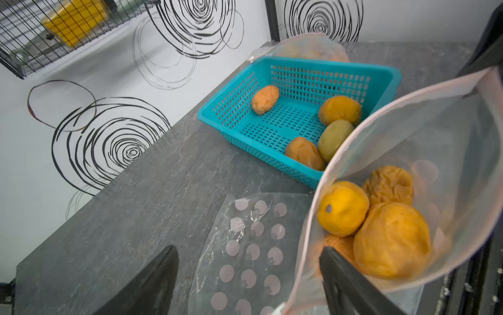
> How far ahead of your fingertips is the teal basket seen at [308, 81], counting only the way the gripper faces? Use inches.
16.0in
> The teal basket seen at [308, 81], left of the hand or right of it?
Right
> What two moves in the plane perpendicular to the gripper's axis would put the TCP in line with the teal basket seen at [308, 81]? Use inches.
5.7in to the right, 2.0in up
